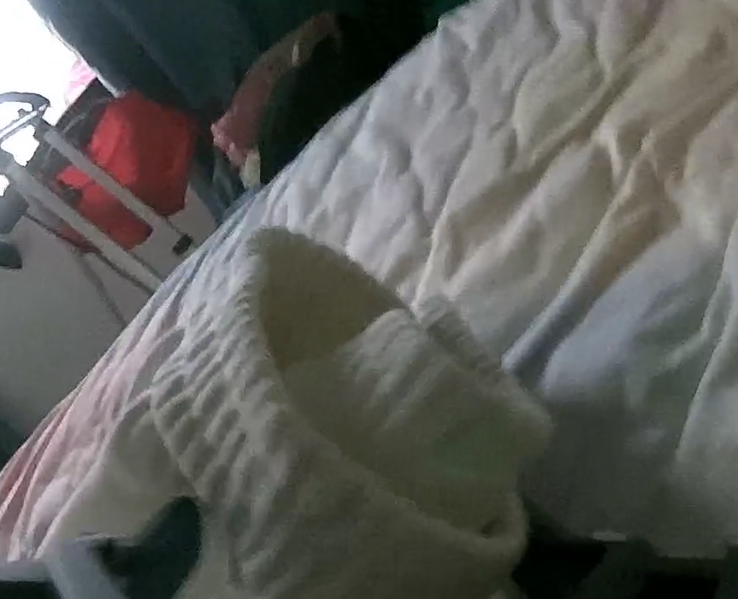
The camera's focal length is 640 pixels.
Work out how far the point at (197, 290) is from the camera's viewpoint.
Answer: roughly 61.6 cm
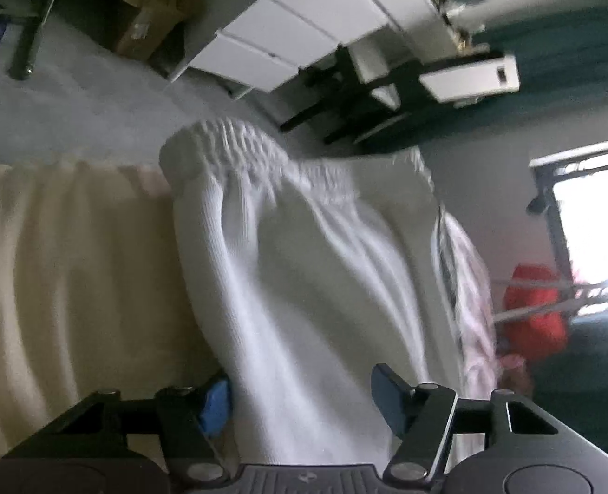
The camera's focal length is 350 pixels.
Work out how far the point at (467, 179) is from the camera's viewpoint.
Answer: roughly 167.5 cm
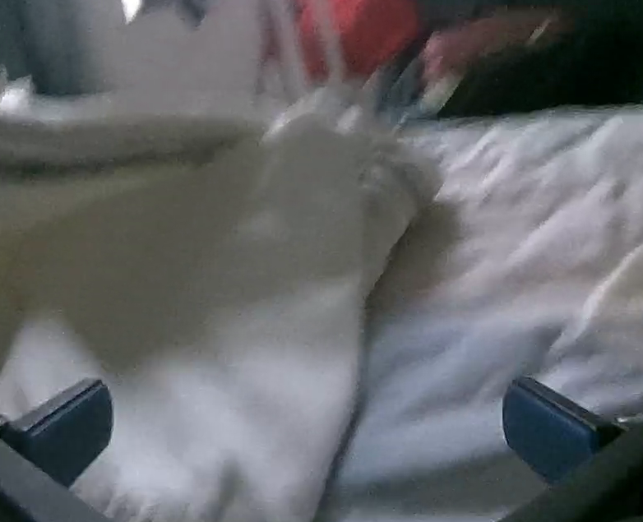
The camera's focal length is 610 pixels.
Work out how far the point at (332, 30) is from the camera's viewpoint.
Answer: roughly 133.6 cm
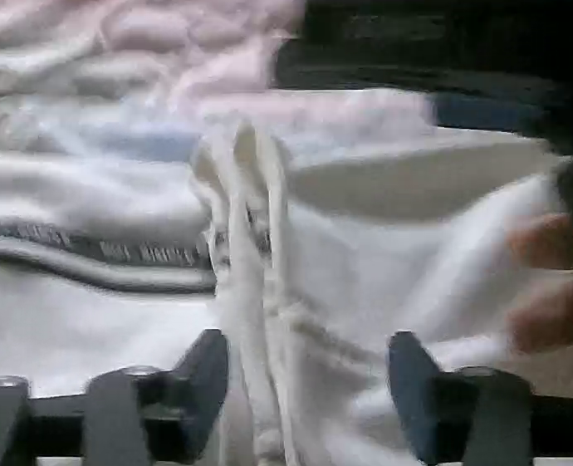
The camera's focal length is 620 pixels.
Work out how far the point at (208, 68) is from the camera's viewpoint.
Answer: roughly 48.0 cm
